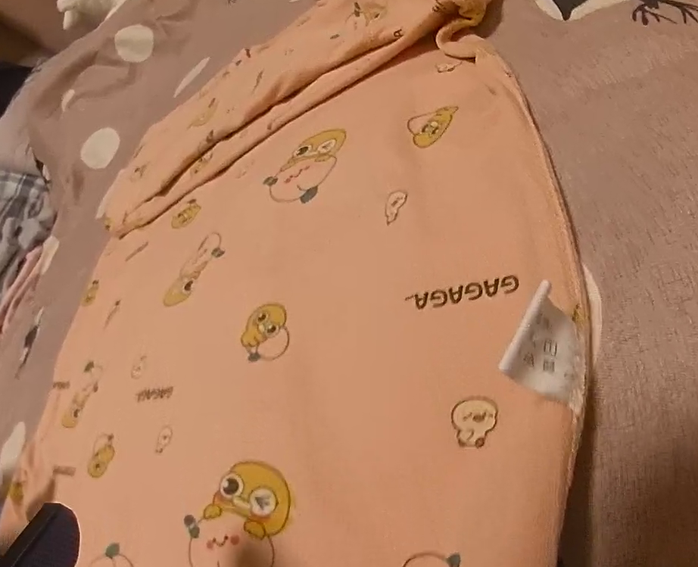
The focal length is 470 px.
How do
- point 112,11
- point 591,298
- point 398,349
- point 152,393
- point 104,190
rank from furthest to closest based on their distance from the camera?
point 112,11 → point 104,190 → point 152,393 → point 398,349 → point 591,298

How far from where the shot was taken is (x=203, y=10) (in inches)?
22.09

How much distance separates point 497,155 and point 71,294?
1.307ft

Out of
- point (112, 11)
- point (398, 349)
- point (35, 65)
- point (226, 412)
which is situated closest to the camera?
point (398, 349)

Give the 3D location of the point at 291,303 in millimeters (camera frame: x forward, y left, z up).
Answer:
(169, 21, -7)

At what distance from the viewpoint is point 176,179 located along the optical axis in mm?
332

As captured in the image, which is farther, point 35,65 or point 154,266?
point 35,65

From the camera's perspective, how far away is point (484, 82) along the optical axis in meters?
0.166

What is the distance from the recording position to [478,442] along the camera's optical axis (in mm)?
102

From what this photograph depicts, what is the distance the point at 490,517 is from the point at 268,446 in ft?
0.249

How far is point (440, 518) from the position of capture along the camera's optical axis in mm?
97

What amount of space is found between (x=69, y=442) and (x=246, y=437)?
0.159 m

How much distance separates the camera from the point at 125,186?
0.388m

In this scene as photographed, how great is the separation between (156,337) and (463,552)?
0.606ft

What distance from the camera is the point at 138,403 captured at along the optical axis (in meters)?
0.201

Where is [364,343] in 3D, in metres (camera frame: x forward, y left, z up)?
(0.140, -0.005, -0.018)

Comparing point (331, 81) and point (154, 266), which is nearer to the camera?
point (331, 81)

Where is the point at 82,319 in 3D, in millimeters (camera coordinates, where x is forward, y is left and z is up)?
(317, 203, -22)

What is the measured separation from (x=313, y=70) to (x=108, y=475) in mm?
249

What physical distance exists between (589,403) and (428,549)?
0.163 ft

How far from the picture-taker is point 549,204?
12.2 cm

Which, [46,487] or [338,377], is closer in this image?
[338,377]

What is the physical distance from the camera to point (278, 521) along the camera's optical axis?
12.1 centimetres
